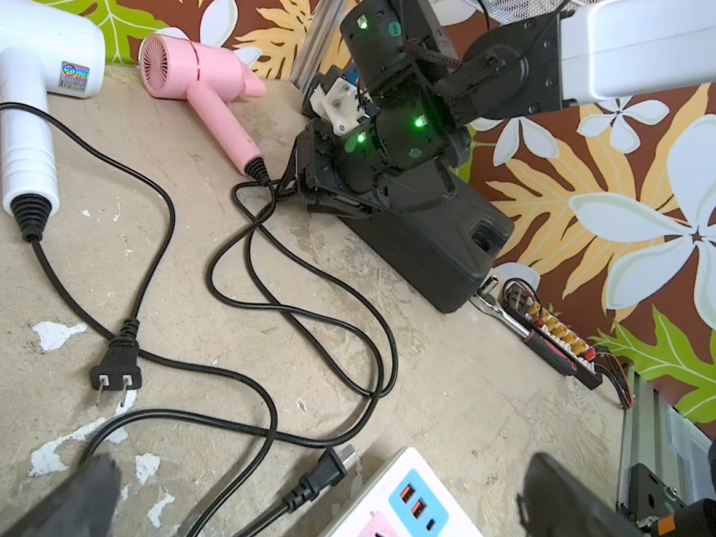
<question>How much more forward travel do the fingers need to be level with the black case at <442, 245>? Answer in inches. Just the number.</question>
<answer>13.6</answer>
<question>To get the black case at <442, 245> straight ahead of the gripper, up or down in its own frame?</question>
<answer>down</answer>
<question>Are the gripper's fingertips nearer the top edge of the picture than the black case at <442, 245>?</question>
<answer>no</answer>
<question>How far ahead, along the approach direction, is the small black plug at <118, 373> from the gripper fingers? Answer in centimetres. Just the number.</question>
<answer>12.3</answer>
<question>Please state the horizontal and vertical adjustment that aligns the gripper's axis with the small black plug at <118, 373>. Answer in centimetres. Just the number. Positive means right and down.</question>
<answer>-12.2, 8.5</answer>
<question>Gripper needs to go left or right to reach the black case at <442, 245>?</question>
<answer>right</answer>
